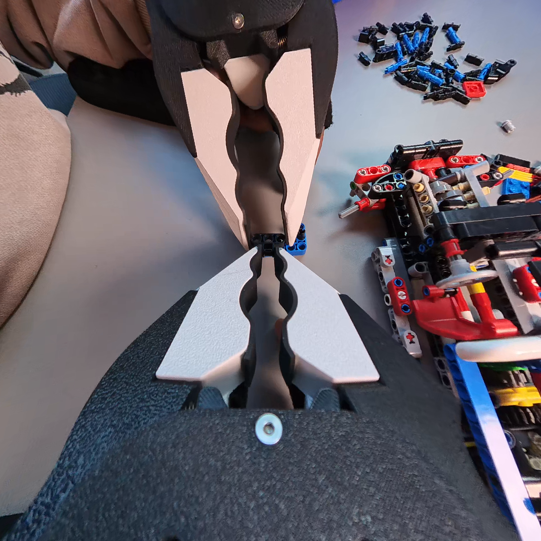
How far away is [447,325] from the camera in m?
0.121

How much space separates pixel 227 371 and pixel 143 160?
0.219 m

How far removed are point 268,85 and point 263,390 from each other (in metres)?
0.174

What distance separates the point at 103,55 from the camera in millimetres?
204

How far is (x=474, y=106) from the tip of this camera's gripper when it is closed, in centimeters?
23.9

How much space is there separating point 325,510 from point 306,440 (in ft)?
0.034

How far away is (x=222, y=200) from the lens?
0.140 metres

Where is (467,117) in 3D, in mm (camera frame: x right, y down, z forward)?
(178, -139, 205)

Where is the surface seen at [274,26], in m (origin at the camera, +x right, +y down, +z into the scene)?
(0.002, -0.118, 0.110)

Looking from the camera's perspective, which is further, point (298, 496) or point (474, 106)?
point (474, 106)

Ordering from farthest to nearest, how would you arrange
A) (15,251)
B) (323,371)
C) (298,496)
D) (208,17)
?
(15,251) → (208,17) → (323,371) → (298,496)

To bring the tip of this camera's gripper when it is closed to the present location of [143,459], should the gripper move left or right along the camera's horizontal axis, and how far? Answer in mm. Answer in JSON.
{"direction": "left", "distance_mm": 25}

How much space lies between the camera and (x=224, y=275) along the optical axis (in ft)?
0.346

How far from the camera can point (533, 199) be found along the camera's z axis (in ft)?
0.560

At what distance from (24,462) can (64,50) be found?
32.2 cm

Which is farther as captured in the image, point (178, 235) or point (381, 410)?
point (178, 235)

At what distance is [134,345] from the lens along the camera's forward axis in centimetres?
7.3

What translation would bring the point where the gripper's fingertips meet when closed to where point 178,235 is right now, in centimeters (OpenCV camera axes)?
(-7.4, -1.4, 2.9)

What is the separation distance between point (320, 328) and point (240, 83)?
0.151 meters

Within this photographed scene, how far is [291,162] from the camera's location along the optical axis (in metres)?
0.129

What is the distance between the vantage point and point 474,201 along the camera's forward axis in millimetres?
143

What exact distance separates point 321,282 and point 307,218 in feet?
0.300

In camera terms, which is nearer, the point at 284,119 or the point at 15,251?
the point at 284,119

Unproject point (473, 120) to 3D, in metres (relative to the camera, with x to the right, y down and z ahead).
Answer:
(0.182, -0.135, 0.204)

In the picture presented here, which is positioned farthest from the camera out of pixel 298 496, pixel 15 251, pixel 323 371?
pixel 15 251

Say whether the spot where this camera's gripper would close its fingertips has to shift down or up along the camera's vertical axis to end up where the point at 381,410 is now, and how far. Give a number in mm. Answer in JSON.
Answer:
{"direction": "down", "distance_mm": 49}

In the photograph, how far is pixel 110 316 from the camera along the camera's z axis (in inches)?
6.40
